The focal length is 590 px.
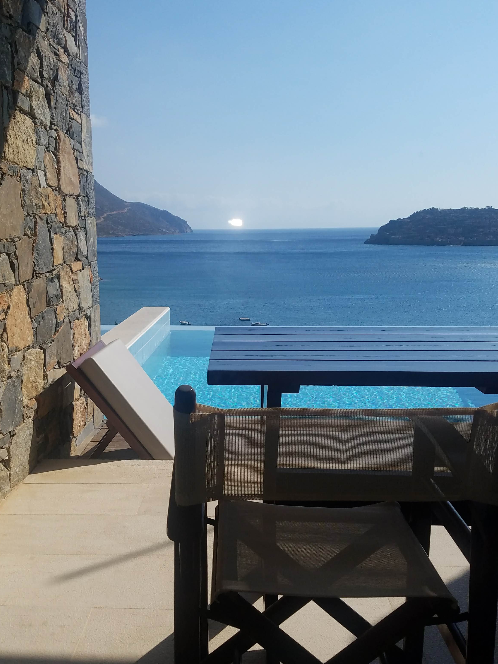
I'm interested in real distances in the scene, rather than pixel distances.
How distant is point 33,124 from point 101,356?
1185 millimetres

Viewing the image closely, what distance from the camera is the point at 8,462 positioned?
103 inches

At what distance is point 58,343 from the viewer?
325cm

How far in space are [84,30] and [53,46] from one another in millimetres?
724

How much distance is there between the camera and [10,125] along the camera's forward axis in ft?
8.36

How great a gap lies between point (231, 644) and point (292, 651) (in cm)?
32

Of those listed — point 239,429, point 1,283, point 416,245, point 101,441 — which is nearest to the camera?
point 239,429

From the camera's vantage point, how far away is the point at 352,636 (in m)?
1.66

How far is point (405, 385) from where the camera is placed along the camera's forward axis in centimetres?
195

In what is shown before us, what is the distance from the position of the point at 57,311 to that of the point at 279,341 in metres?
1.42

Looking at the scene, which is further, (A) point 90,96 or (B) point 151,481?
(A) point 90,96

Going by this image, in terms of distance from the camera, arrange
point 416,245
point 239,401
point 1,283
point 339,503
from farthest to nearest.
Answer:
point 416,245, point 239,401, point 1,283, point 339,503

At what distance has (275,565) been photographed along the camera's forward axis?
1116 mm

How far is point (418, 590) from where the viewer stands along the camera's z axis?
1.03 m

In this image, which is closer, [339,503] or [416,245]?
[339,503]

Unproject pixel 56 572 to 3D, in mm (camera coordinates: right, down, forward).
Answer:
(-655, 820, 1989)

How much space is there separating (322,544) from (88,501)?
1655 millimetres

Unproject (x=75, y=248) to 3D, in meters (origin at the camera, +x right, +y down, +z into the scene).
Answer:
(-1.04, -0.49, 3.53)

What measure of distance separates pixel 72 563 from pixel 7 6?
2.22 meters

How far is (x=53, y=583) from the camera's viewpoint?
192 centimetres

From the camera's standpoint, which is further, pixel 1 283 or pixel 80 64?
pixel 80 64

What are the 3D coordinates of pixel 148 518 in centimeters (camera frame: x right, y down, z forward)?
(-41, 77, 241)

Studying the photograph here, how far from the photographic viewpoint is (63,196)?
328 cm
